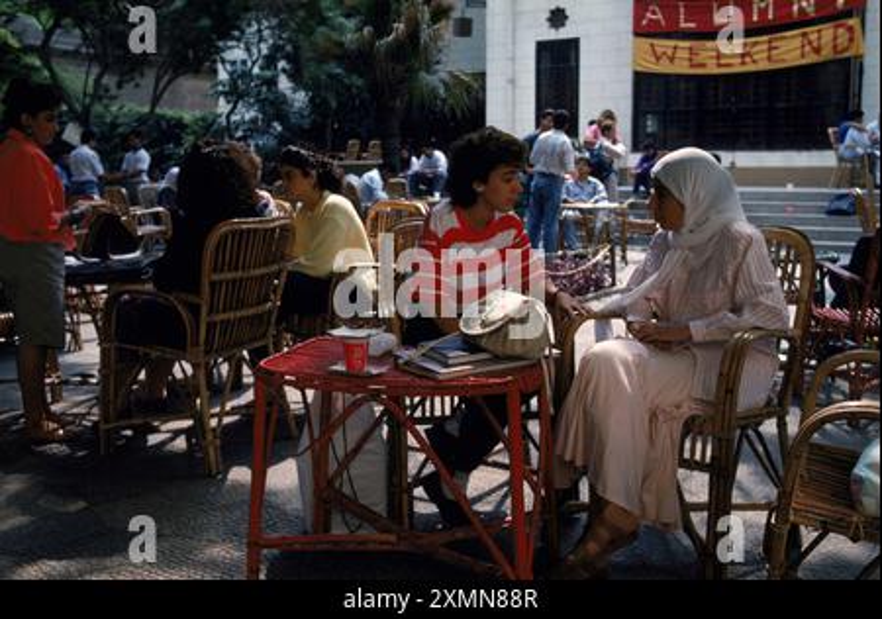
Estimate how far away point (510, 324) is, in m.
2.565
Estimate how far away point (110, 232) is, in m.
4.492
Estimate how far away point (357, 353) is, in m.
2.498
